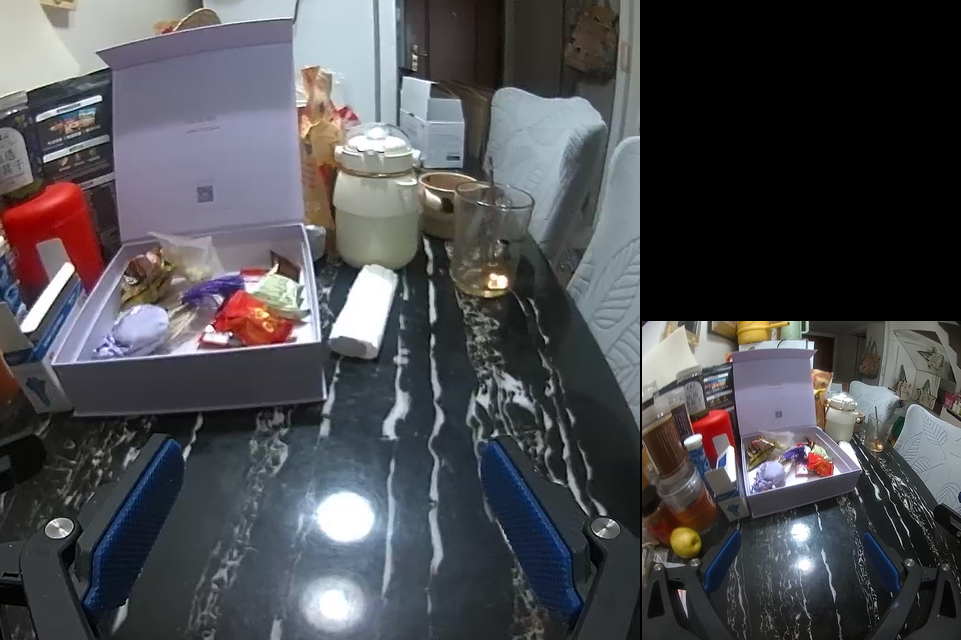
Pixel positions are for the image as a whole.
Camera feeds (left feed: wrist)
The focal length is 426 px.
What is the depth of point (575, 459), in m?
0.267
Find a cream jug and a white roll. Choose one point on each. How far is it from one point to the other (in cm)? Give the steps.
Cream jug: pixel (376, 208), depth ≈ 43.2 cm
White roll: pixel (366, 311), depth ≈ 39.5 cm
Difference across the image ≈ 11.0 cm
Depth difference = 43.2 - 39.5 = 3.7 cm
Straight-line distance = sqrt(difference across the image^2 + depth difference^2) = sqrt(11.0^2 + 3.7^2) = 11.6 cm
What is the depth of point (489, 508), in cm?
24.5
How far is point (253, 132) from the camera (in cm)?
44.3
